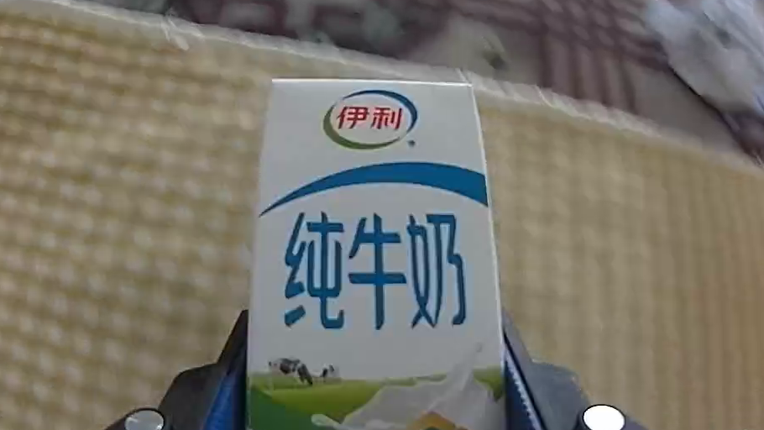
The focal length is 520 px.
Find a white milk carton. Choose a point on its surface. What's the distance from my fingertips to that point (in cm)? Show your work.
Where the fingertips would meet: at (375, 327), depth ≈ 13.1 cm
White milk carton: at (377, 406), depth ≈ 8.9 cm
Forward = object depth - fingertip depth = 8.9 - 13.1 = -4.2 cm
Right of the fingertips ≈ 0.0 cm
Down from the fingertips ≈ 0.4 cm
Total distance = √(forward² + right² + down²) = √((-4.2)² + 0.0² + 0.4²) = 4.2 cm
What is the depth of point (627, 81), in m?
0.234
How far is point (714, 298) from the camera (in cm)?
18.6
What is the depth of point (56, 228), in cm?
16.4
